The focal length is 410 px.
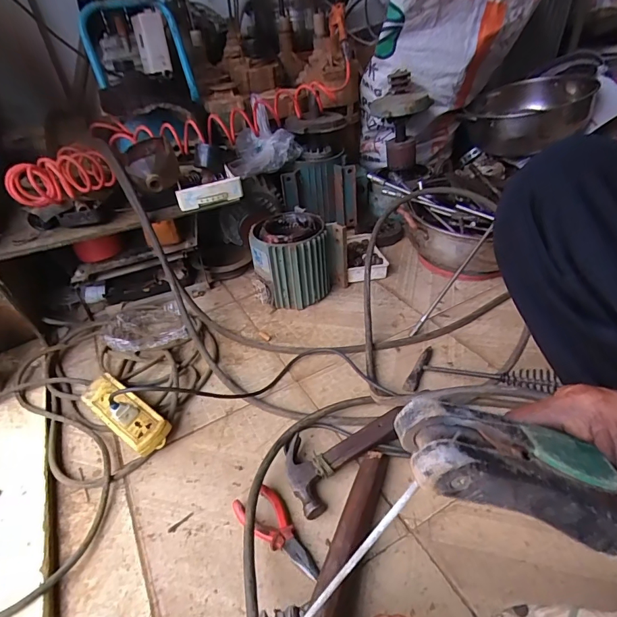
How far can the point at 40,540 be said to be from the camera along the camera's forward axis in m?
0.52

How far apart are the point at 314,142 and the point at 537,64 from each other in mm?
784

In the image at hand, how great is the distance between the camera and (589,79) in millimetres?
1104

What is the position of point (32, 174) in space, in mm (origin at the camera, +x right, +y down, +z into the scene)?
(-535, -260, 797)

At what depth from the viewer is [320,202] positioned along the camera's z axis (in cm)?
107.1

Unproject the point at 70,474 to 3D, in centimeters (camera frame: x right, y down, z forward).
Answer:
(-35.7, 24.9, 61.6)

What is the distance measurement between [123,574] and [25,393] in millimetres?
412

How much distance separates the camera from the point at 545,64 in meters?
1.26

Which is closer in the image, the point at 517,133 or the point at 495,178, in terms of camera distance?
the point at 517,133

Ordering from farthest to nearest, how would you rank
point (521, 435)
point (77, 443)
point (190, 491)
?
point (77, 443) > point (190, 491) > point (521, 435)

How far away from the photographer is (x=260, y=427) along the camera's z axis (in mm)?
639

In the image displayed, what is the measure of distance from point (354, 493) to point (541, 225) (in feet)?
1.22

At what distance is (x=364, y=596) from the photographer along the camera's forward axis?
44.8 cm

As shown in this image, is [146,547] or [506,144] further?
[506,144]

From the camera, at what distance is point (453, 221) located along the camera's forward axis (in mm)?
846

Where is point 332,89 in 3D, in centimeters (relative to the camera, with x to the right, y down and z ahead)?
(6.0, -55.0, 103.1)

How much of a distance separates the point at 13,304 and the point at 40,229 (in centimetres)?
15.7

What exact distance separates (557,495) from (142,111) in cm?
101.6

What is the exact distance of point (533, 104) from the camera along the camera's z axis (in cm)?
117.3

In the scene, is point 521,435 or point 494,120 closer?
point 521,435

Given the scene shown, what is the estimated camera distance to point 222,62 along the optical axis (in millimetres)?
1409

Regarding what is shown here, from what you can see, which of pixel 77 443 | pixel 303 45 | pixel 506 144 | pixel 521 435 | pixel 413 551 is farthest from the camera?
pixel 303 45

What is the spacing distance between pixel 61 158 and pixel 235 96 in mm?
545
